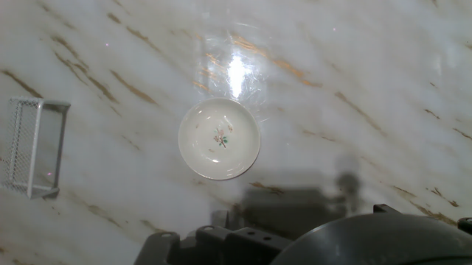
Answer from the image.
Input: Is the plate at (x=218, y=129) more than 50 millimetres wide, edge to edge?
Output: Yes.
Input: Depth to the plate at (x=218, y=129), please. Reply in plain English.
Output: That's 427 millimetres.
